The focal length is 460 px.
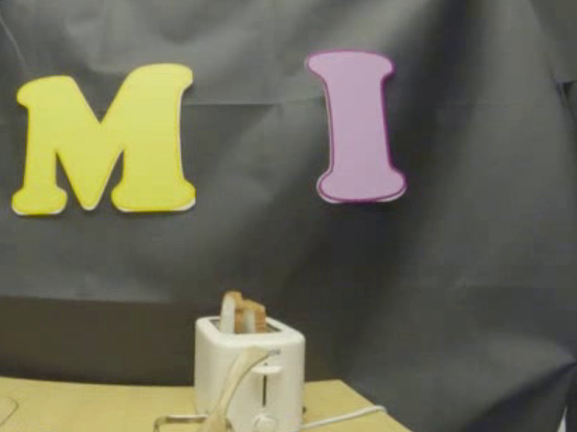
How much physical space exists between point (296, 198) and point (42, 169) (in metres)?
0.458

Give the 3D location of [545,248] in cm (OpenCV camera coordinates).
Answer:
(47.4, 4.7, 74.4)

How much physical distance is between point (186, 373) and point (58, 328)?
0.810 feet

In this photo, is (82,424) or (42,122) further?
(42,122)

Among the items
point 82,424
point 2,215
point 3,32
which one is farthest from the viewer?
point 3,32

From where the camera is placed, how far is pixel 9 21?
0.813 metres

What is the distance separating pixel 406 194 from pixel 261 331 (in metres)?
0.368

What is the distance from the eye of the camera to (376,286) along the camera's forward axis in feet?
2.567

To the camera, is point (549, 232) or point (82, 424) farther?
point (549, 232)

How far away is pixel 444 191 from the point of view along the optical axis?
785 millimetres

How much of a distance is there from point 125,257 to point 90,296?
0.326 ft

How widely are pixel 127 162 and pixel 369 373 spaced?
60.5 centimetres

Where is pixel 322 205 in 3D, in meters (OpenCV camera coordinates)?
(0.056, -0.021, 0.754)

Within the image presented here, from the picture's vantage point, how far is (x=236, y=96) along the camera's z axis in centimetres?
78.4

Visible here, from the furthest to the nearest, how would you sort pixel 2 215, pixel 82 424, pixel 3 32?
1. pixel 3 32
2. pixel 2 215
3. pixel 82 424

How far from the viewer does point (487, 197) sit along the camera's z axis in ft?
2.547

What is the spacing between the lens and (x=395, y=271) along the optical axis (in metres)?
0.781

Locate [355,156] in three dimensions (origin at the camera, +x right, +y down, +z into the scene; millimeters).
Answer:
(114, -112, 754)

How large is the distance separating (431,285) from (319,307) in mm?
204

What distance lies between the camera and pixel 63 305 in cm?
71.1

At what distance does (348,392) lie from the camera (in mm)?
737

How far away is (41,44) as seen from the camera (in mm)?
804
